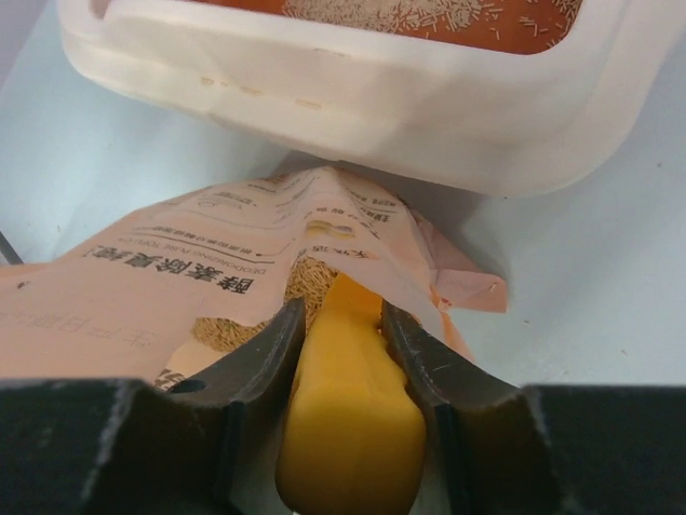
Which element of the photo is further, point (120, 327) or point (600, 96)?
point (600, 96)

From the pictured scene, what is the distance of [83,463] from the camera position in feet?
0.10

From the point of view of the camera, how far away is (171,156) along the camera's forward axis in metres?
0.41

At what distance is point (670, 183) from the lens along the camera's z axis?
26.6 cm

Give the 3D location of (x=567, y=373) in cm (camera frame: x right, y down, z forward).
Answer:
(15.5, 8.0, 28.7)

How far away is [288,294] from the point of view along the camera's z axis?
0.16m

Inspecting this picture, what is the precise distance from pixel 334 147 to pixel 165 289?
4.73 inches

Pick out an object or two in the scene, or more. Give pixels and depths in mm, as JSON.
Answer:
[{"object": "litter box", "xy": [353, 94], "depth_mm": 202}, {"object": "yellow-orange scoop", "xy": [348, 429], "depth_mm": 73}]

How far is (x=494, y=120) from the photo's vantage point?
0.570 feet

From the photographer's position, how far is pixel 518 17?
0.957 ft

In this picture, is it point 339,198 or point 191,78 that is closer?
point 339,198

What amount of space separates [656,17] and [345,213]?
15.6cm

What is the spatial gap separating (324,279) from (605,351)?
230mm

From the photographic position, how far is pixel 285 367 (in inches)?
3.66

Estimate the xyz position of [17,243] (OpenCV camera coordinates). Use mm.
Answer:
(-381, -16, 494)

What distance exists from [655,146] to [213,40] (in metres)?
0.28

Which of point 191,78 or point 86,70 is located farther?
point 86,70

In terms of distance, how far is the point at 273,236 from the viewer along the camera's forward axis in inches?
7.77
